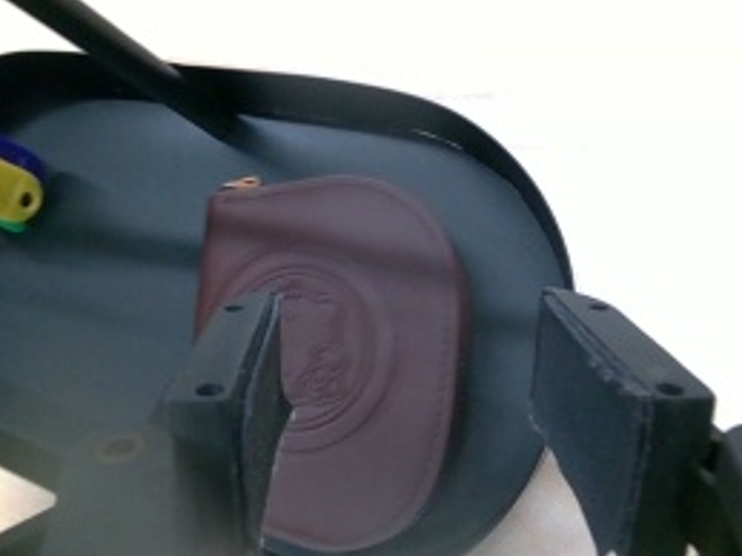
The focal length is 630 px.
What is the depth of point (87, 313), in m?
0.25
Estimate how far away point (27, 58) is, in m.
0.25
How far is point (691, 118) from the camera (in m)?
0.19
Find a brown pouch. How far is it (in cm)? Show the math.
Location: (336, 242)
Edges: (332, 176), (332, 551)
Size in pixels = 551 - 176 = 375 px
Physical size ~ 10.8 cm
Distance = focal length * physical size / size in pixels = 630 * 10.8 / 375 = 18.1 cm
